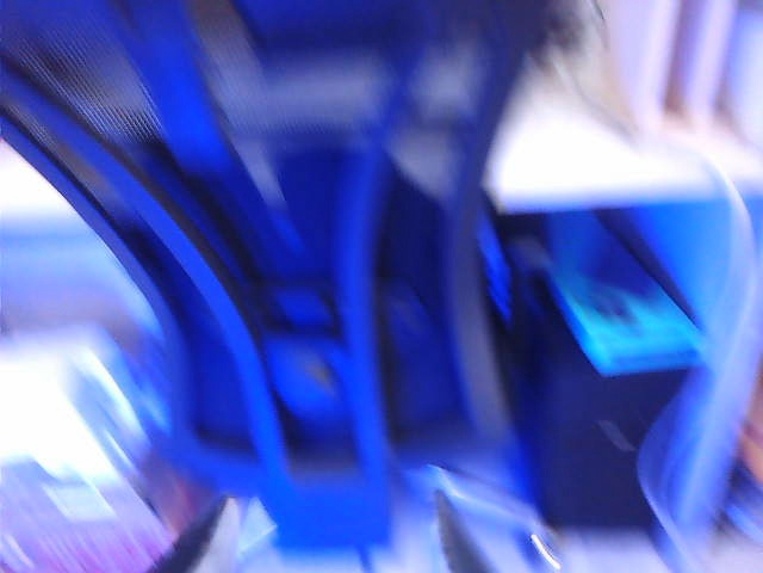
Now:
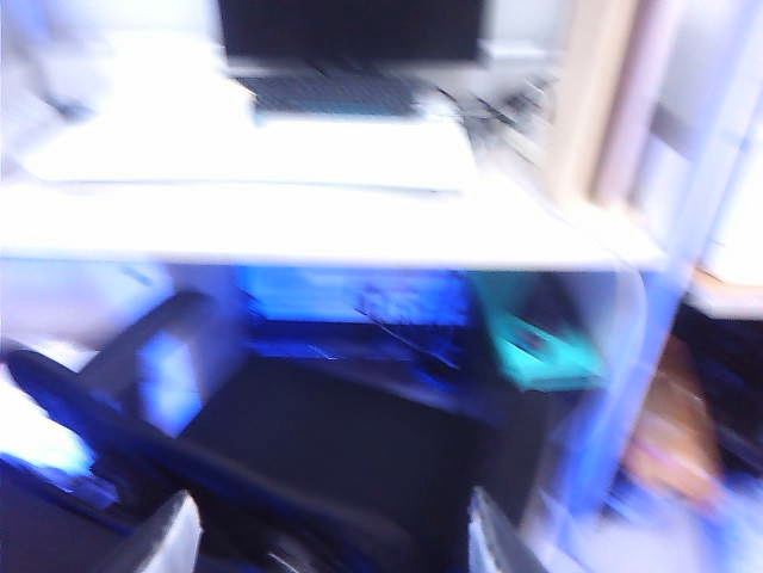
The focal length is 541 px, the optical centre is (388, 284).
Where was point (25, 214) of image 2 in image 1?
[41, 188]
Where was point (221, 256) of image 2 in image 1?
hidden
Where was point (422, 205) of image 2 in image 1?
hidden
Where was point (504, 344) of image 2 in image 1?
[578, 312]
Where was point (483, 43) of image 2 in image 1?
out of view
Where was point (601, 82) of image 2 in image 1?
out of view
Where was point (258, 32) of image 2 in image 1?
out of view
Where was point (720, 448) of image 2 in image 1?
out of view
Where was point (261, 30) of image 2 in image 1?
out of view
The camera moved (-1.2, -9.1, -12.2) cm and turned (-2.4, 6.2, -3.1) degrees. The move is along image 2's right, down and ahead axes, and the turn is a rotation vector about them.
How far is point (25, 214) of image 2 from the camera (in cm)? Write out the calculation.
Match in image 1: (41, 188)
Lens distortion: small
With the camera's turn undone = (41, 188) rotated by (2.4, -6.2, 3.1) degrees = (-45, 134)
Parallax in y = 134 - 214 = -80 px
Pixels from centre = 134 - 284 = -150 px
Depth = (focal length * move down - pixels from centre * move ahead) / parallax = (541 * (-9.1) - (-150) * (-12.2)) / (-80) = (-4923.1 - 1830) / (-80) = -6753.1 / (-80) = 84.4 cm
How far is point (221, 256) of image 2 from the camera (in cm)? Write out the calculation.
Match in image 1: hidden, so can't triangulate
Depth by eye: about 75.7 cm
